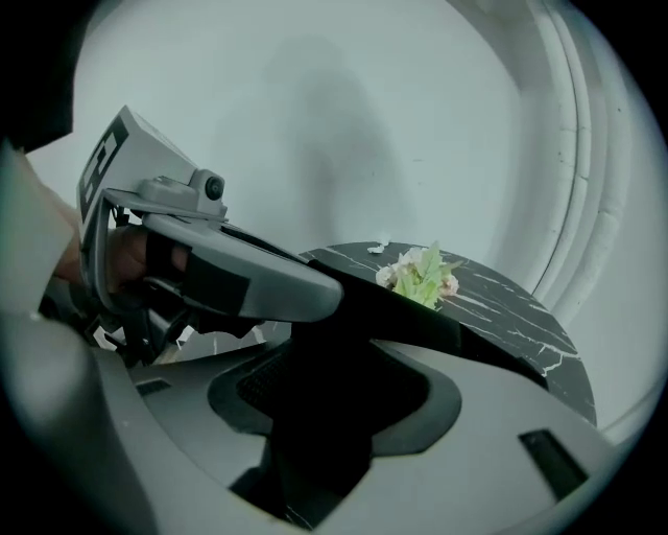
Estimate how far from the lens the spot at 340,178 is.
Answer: about 44.6 centimeters
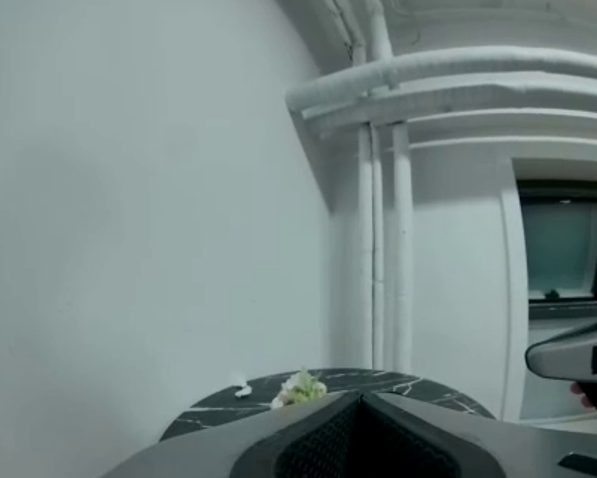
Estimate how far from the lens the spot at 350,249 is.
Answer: about 129.5 centimeters
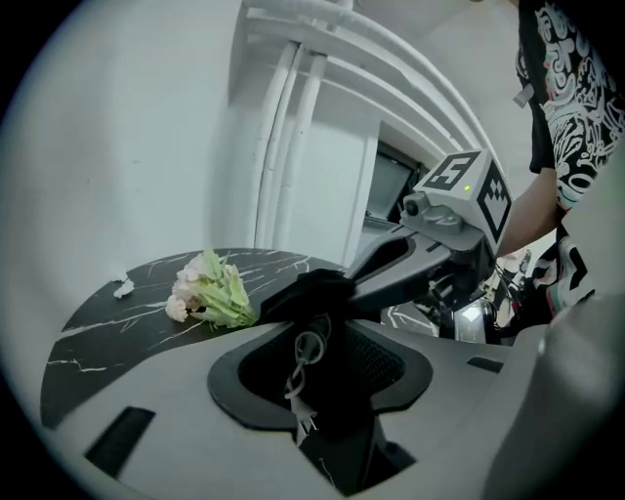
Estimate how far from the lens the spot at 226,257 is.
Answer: about 45.7 centimeters
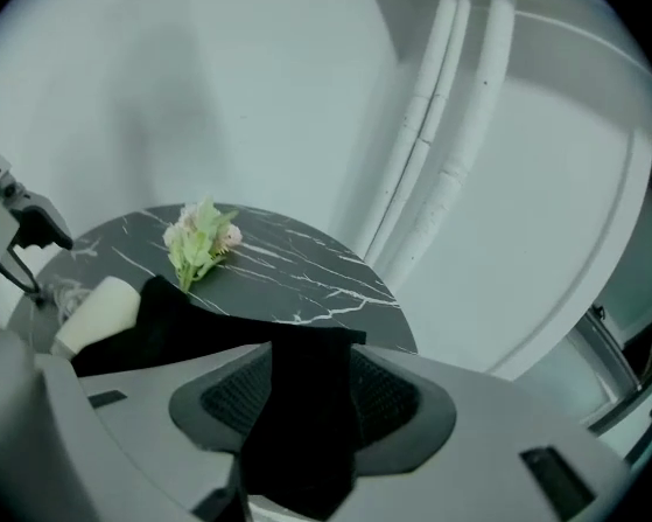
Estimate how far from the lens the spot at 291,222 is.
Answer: about 55.6 centimeters
